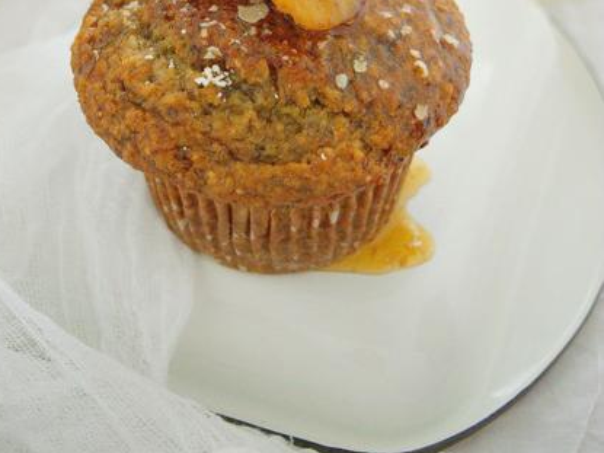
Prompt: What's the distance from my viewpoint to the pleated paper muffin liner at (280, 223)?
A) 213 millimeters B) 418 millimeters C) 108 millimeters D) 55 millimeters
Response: B) 418 millimeters

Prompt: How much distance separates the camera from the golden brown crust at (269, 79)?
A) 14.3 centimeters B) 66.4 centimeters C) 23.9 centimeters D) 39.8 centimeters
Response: D) 39.8 centimeters

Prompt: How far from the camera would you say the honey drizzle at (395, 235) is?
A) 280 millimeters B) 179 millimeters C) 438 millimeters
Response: C) 438 millimeters

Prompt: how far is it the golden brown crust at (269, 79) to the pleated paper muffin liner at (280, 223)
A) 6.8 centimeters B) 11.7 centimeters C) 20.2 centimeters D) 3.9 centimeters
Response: D) 3.9 centimeters

